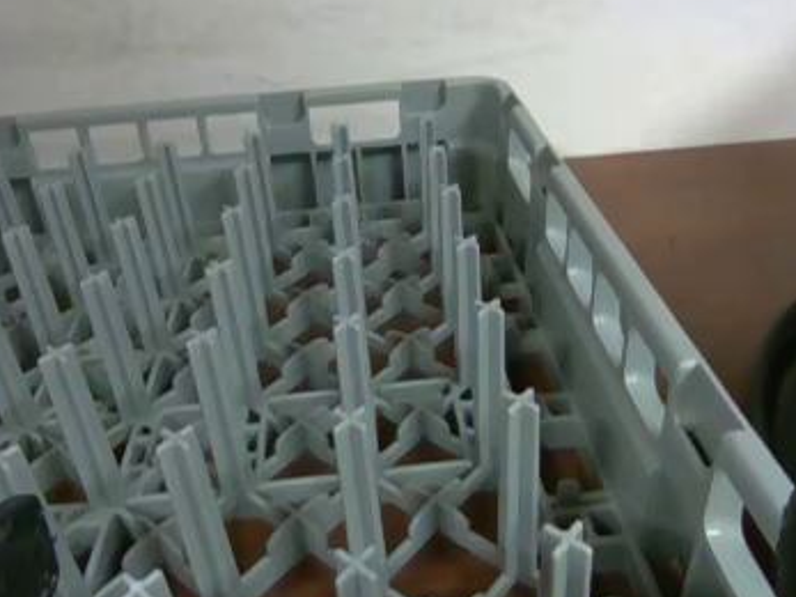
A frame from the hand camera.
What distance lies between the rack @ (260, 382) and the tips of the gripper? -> 11.7 in.
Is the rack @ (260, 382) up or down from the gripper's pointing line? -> Down.
